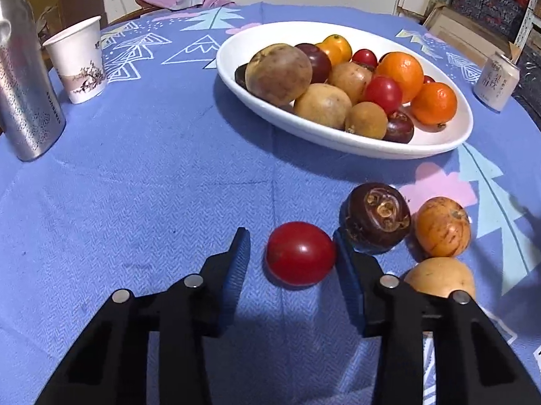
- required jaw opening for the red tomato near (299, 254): 3.1 cm
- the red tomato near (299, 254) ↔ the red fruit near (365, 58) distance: 22.2 cm
